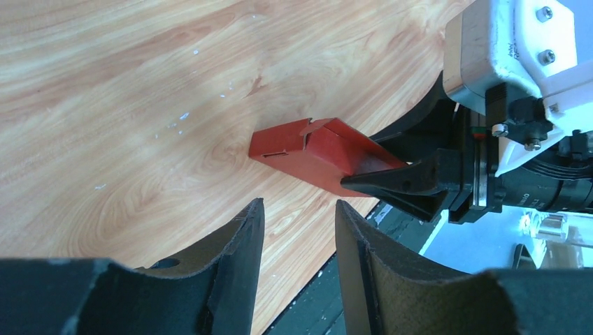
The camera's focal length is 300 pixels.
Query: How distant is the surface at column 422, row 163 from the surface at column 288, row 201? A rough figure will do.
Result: 156 millimeters.
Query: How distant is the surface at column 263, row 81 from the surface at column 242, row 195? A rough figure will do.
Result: 109 millimeters.
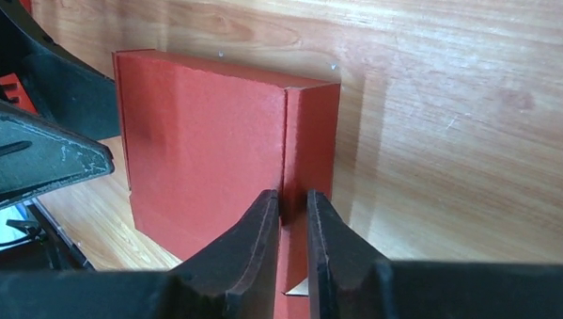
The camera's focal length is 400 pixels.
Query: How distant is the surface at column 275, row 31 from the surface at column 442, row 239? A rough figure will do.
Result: 102 millimeters.
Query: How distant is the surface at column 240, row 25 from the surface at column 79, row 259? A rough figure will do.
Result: 373 millimeters.
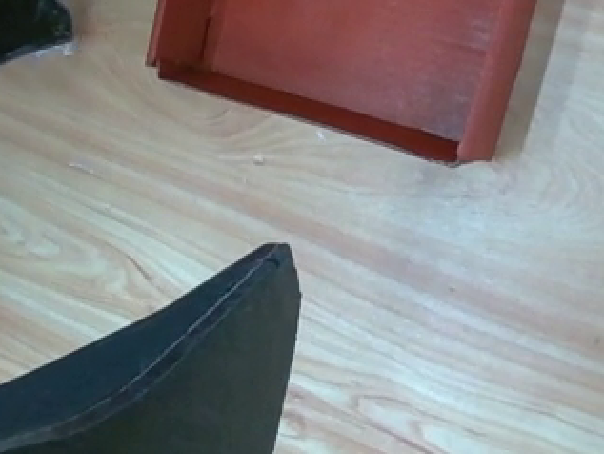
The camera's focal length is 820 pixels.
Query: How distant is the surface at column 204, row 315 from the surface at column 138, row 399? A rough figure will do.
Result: 26 millimeters.
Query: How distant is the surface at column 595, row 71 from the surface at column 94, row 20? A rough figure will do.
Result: 206 millimeters.
